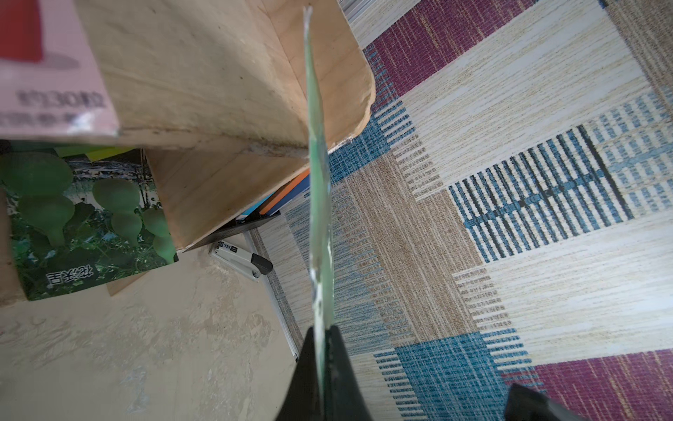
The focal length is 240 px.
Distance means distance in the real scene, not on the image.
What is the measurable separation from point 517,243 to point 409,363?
1.131ft

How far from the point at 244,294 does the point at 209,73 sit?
0.560 m

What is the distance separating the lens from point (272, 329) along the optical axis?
596 millimetres

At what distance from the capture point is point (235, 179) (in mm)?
235

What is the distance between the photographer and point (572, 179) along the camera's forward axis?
1.278 ft

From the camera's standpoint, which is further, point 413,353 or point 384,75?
point 413,353

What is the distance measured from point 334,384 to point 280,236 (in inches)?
24.45

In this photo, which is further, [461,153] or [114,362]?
[461,153]

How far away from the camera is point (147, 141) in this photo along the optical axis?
2.68 inches

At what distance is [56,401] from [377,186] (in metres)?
0.578

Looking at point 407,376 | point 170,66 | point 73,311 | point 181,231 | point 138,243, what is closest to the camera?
point 170,66

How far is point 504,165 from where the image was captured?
16.81 inches

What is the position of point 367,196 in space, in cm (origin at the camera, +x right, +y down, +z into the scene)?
(9.8, -1.7, 54.7)

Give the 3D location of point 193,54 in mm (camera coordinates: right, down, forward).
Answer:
(-52, -56, 93)

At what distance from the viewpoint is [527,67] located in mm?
398

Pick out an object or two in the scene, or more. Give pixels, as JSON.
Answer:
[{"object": "bag", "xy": [320, 219]}]

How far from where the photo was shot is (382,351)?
0.576m

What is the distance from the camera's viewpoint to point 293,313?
0.684 m
